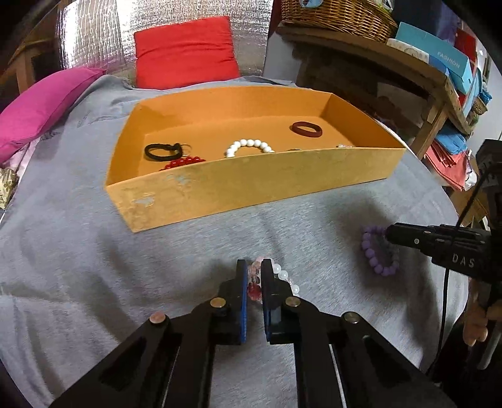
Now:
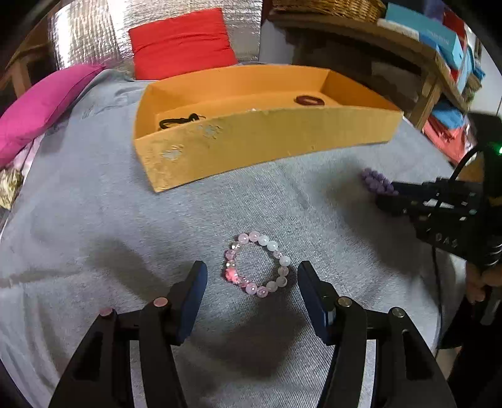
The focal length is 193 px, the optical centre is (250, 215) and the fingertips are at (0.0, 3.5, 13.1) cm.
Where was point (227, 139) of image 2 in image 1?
[203, 187]
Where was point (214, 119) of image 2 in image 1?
[186, 167]
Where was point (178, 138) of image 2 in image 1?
[149, 187]
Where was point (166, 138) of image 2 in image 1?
[137, 186]
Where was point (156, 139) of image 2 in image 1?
[127, 186]
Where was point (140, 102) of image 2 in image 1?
[123, 128]
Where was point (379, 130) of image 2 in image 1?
[376, 168]
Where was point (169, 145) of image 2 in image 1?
[141, 192]
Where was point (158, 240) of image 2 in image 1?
[133, 283]
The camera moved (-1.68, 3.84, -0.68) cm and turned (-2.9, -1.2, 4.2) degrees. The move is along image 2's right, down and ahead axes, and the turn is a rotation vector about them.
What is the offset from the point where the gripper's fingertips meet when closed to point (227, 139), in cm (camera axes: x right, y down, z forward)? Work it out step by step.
In image 1: (203, 187)
Lens distortion: too large to triangulate
Estimated depth ≈ 15.5 cm
Right of the camera ≈ -2.0 cm
Down from the camera ≈ -6.5 cm
Offset = (right, down, depth) − fingertips = (-2.0, -6.5, 15.5) − (0.0, 3.5, 13.1) = (-2.0, -10.0, 2.4) cm
Is that point where the fingertips would close? no
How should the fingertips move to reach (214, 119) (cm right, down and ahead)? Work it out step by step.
In image 1: (186, 167)
Lens distortion: too large to triangulate
Estimated depth ≈ 13.5 cm
Right of the camera ≈ -2.8 cm
Down from the camera ≈ -7.5 cm
Offset = (right, down, depth) − fingertips = (-2.8, -7.5, 13.5) − (0.0, 3.5, 13.1) = (-2.8, -11.0, 0.4) cm
Is that point where the fingertips would close? no
